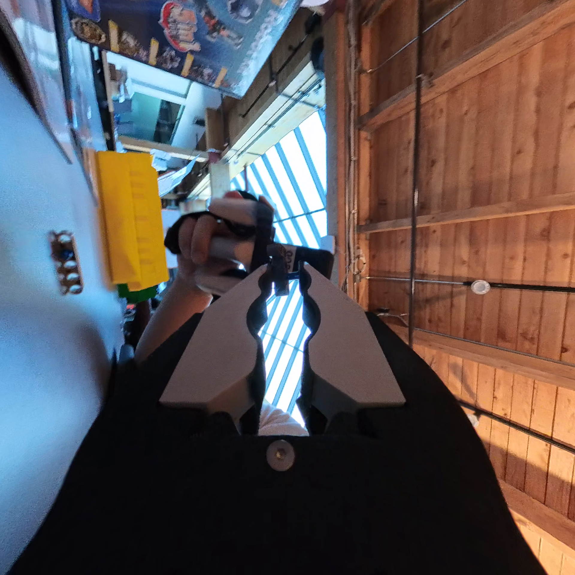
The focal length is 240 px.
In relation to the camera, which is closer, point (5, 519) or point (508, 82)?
point (5, 519)

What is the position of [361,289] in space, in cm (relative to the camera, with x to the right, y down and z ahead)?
(101.0, 3.0, 327.5)

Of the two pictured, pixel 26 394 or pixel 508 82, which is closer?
pixel 26 394

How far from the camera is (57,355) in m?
0.118

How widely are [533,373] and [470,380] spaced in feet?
2.212

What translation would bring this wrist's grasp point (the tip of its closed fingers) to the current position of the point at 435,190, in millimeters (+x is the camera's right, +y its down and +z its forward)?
(1548, -997, 2373)

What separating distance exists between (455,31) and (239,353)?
3594 millimetres

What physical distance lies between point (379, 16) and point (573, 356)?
13.104 ft

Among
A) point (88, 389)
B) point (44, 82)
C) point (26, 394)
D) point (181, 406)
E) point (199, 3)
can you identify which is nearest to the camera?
point (181, 406)

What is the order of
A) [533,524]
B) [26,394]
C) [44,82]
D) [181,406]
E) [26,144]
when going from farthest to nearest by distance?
1. [533,524]
2. [44,82]
3. [26,144]
4. [26,394]
5. [181,406]

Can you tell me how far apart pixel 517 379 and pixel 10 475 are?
297.8 cm

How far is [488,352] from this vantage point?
2.111m

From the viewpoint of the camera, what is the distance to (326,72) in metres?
2.816

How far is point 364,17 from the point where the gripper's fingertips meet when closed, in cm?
418.6

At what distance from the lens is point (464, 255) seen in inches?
91.79

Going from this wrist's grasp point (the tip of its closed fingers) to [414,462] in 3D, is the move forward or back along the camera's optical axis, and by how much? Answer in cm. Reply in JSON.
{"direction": "back", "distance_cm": 10.4}

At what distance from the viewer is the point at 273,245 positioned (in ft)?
0.514

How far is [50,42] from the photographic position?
0.173 metres

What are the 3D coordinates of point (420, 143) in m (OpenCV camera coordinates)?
(1.444, -1.563, 2.610)

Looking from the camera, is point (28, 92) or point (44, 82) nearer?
point (28, 92)

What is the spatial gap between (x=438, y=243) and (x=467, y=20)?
6.430 feet

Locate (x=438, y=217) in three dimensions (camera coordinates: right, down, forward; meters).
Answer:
(1.424, -0.657, 2.277)

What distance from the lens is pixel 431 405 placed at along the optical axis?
0.206 feet

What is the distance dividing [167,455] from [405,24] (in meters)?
4.057

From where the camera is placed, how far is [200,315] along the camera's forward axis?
9.4cm

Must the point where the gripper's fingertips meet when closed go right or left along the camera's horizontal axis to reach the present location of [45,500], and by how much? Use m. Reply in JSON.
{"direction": "left", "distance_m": 0.087}

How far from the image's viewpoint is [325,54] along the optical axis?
2.802 m
